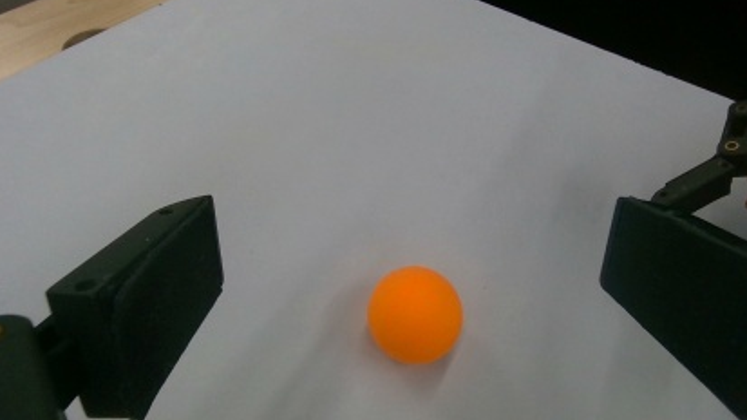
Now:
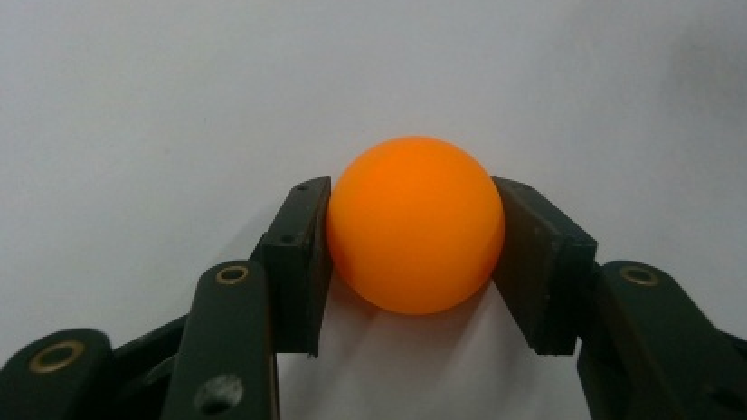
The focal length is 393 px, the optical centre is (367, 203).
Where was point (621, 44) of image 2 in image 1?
[534, 185]
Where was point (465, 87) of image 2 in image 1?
[438, 214]
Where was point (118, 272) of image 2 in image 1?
[231, 336]
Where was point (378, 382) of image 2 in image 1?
[391, 403]
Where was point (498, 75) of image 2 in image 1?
[458, 205]
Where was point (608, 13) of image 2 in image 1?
[528, 162]
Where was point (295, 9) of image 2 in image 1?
[326, 150]
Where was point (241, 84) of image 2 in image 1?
[295, 206]
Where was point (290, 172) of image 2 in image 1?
[332, 272]
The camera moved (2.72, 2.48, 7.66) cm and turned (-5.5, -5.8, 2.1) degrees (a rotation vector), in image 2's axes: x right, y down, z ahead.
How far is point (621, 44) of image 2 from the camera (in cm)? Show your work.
Same point in image 1: (534, 185)
Lens distortion: small
With the camera's turn undone = (534, 185) rotated by (5.5, 5.8, -2.1) degrees = (584, 138)
Parallax in y = 138 - 44 = 94 px
Pixels from centre = 138 - 203 = -65 px
Depth = (focal length * move down - pixels from centre * move ahead) / parallax = (393 * 2.48 - (-65) * 7.66) / 94 = (974.64 - (-497.9)) / 94 = 1472.54 / 94 = 15.7 cm
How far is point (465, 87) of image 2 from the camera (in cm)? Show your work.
Same point in image 1: (438, 214)
Lens distortion: small
With the camera's turn undone = (438, 214) rotated by (5.5, 5.8, -2.1) degrees = (480, 173)
Parallax in y = 173 - 87 = 86 px
Pixels from centre = 173 - 203 = -30 px
Depth = (focal length * move down - pixels from centre * move ahead) / parallax = (393 * 2.48 - (-30) * 7.66) / 86 = (974.64 - (-229.8)) / 86 = 1204.44 / 86 = 14.0 cm
